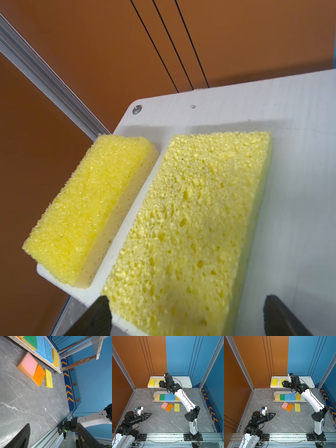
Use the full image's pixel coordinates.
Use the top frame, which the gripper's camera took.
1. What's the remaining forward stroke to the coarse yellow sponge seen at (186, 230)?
It's 1.5 in.
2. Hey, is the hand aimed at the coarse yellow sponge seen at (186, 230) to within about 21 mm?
Yes
